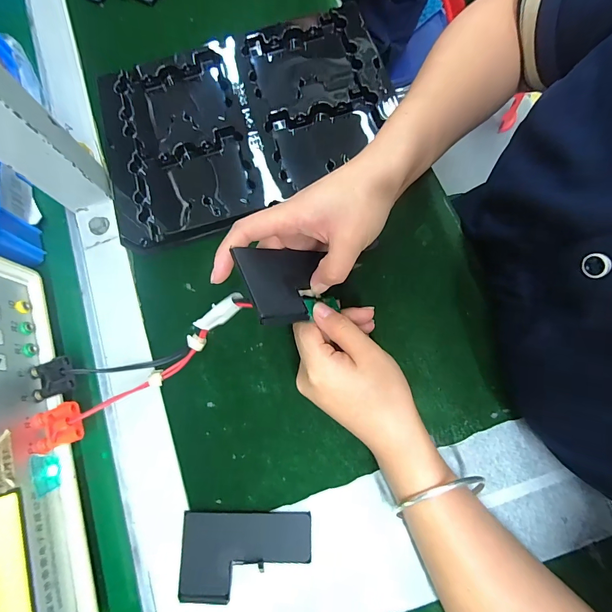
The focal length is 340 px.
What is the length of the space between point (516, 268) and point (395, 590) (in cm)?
25.1

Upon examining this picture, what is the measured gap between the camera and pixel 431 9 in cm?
78.3

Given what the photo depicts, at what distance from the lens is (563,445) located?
0.21 meters

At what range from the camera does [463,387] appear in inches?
10.76

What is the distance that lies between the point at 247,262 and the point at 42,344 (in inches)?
7.95

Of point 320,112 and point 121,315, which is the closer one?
point 121,315

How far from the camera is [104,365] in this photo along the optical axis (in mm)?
297

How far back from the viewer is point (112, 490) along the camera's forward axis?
0.30 metres

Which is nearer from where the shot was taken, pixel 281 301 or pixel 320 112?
pixel 281 301

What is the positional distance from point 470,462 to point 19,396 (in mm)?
346

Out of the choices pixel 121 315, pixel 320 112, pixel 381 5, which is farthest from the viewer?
pixel 381 5

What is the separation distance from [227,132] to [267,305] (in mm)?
228

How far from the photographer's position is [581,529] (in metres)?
0.24

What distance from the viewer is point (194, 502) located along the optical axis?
0.27 meters

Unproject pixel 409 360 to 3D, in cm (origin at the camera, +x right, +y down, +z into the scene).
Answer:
(8.7, 4.6, 28.3)

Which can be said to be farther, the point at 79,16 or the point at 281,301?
the point at 79,16

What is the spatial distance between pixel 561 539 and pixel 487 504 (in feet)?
0.17

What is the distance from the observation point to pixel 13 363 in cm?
25.6

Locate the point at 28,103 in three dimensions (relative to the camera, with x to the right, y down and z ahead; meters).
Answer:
(-0.206, -0.150, 0.251)

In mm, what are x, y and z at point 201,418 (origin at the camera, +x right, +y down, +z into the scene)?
(-88, 95, 283)

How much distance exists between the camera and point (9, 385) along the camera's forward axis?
9.73 inches

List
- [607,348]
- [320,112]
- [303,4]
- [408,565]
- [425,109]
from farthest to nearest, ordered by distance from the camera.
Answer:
[303,4], [320,112], [408,565], [425,109], [607,348]

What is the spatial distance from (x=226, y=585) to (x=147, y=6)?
594 millimetres
